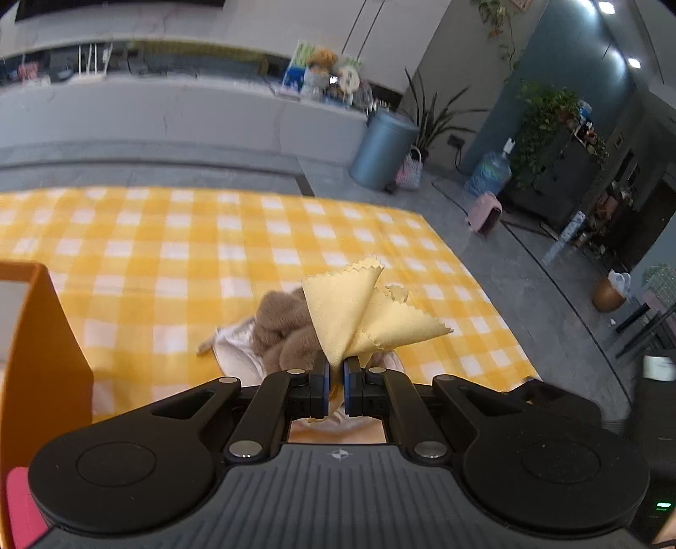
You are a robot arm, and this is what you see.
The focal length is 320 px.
So is the yellow checked tablecloth at (168, 254) further from the camera than 0.55 m, would you say? Yes or no? No.
So is the pale yellow cloth at (359, 313) further from the camera than 0.055 m, would you say? Yes or no? Yes.
So is the surface at (310, 161) further from the camera than 3.2 m, would you say? Yes or no? No.
So is the blue bin at (380, 152) further from the camera than 3 m, would you say? Yes or no? No.
So is the surface at (489, 239) further from the camera than 3.9 m, would you say? Yes or no? No.
So is the surface at (231, 311) further from the camera than 0.5 m, would you say? Yes or no? No.
